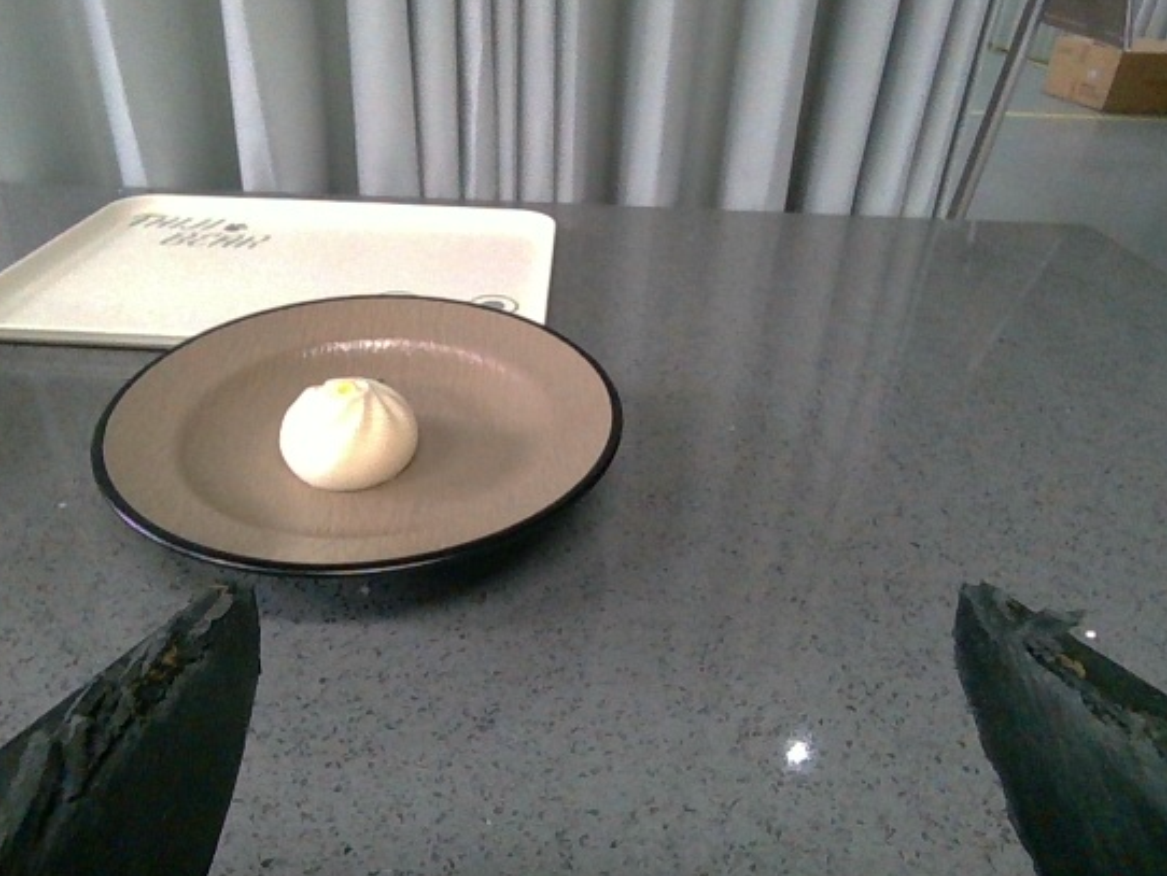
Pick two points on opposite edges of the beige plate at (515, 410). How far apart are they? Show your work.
Physical span ≈ 21.1 cm
Edges: (95, 435), (619, 435)
Apparent span = 619 - 95 = 524 px
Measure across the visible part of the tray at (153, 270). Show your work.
Physical span ≈ 37.9 cm
Edges: (3, 271), (550, 271)
Apparent span = 550 - 3 = 547 px
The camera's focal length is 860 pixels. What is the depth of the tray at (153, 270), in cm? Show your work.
Distance = focal length · physical span / apparent span = 860 · 37.9 / 547 = 59.6 cm
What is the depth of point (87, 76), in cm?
78.4
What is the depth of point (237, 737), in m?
0.095
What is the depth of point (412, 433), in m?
0.362
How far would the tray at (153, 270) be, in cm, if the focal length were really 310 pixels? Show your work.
Distance = focal length · physical span / apparent span = 310 · 37.9 / 547 = 21.5 cm
